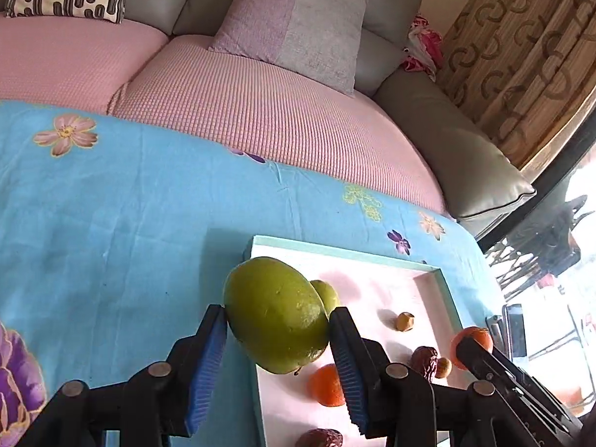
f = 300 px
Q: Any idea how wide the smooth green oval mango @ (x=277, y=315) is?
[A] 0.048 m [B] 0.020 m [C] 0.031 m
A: [A] 0.048 m
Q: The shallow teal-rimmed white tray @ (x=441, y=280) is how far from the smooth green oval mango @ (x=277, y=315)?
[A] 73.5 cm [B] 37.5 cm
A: [B] 37.5 cm
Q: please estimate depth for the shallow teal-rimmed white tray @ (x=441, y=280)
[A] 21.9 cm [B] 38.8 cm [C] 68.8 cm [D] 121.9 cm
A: [B] 38.8 cm
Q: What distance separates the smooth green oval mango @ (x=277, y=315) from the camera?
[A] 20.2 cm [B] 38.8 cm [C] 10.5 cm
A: [C] 10.5 cm
